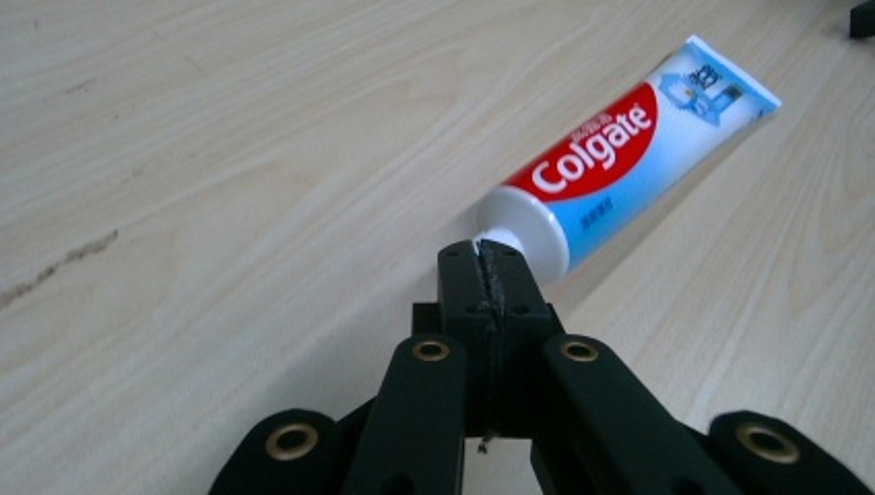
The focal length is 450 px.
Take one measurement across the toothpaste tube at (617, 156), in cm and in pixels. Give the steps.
Actual size ~ 3.8 cm
Opposite edges: (589, 120), (653, 201)
Size in pixels = sqrt((653 - 589)**2 + (201 - 120)**2) = 103 px
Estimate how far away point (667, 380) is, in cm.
15.1
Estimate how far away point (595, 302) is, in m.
0.164
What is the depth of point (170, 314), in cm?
14.5
